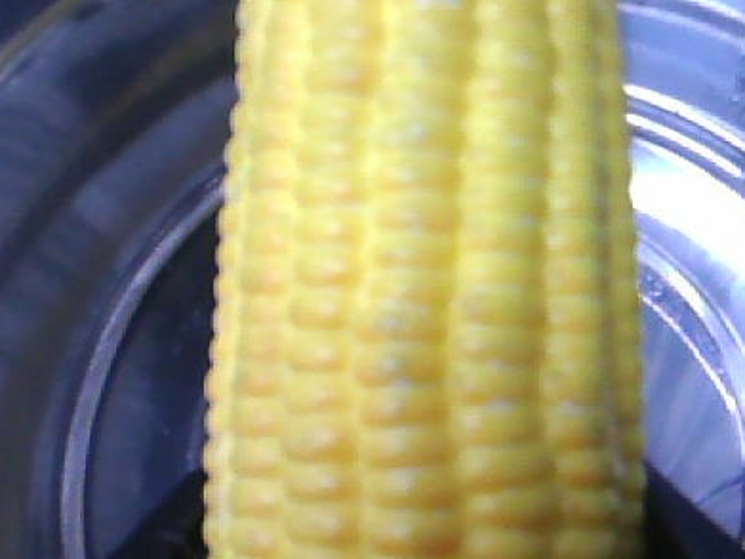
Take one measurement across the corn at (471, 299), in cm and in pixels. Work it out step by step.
Real size ~ 4.3 cm
Edge pixels: (218, 301), (637, 298)
Size in pixels = sqrt((637 - 218)**2 + (301 - 298)**2) = 419 px
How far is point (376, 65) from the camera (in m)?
0.090
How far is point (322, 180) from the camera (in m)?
0.089
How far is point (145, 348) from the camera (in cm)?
22.5
